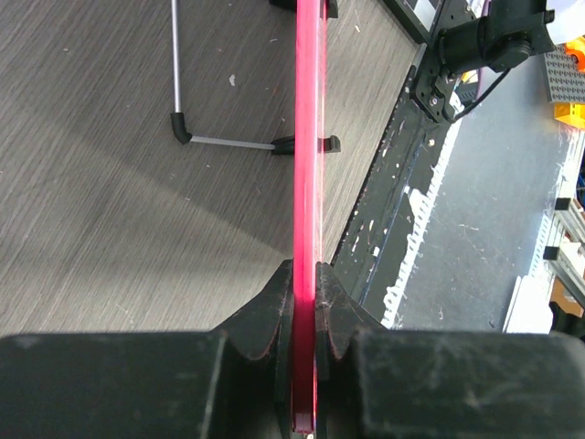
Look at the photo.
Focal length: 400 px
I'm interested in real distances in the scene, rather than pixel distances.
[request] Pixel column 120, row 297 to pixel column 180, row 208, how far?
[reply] Roughly 84 millimetres.
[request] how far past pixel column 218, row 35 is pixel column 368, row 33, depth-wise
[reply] Roughly 112 millimetres.
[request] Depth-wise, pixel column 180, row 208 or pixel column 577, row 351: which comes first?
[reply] Pixel column 577, row 351.
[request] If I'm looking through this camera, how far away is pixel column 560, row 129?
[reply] Roughly 810 millimetres.
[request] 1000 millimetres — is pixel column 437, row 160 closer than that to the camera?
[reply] Yes.
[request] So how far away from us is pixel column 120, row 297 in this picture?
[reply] Roughly 310 millimetres.
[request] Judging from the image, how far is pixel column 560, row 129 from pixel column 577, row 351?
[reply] Roughly 970 millimetres.
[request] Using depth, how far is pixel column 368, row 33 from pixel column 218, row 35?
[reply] Roughly 201 millimetres.
